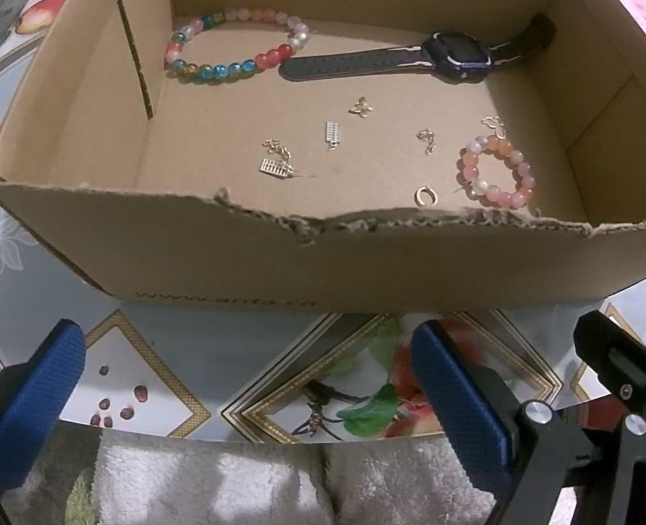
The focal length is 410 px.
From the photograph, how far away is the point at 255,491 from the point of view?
214 mm

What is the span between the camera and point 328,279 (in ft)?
0.427

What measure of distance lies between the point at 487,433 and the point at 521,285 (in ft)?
0.314

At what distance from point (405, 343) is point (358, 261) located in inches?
3.72

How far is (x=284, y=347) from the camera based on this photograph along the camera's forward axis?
0.182 meters

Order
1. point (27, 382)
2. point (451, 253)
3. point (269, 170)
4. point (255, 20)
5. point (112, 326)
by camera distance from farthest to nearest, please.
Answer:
point (255, 20)
point (269, 170)
point (112, 326)
point (451, 253)
point (27, 382)

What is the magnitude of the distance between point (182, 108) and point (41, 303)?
136mm

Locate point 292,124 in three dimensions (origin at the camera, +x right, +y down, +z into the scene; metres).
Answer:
(-0.016, -0.078, 0.221)

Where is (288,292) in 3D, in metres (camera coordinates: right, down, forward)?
(-0.012, 0.011, 0.146)

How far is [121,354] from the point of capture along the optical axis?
166 millimetres

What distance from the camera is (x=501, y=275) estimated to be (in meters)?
0.136

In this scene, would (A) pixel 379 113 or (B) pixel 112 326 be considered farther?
(A) pixel 379 113

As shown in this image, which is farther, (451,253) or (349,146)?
(349,146)

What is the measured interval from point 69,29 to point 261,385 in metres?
0.161

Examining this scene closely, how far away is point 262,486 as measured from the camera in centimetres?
21.6

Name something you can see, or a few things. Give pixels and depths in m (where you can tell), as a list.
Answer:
- brown cardboard box (375, 253): 0.106 m
- pink-orange bead bracelet (497, 171)
- multicoloured bead bracelet (237, 46)
- counter (178, 359): 0.171 m
- dark purple wristwatch (415, 60): 0.247 m

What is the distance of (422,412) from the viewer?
18.3 cm

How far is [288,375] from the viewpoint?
0.178 meters
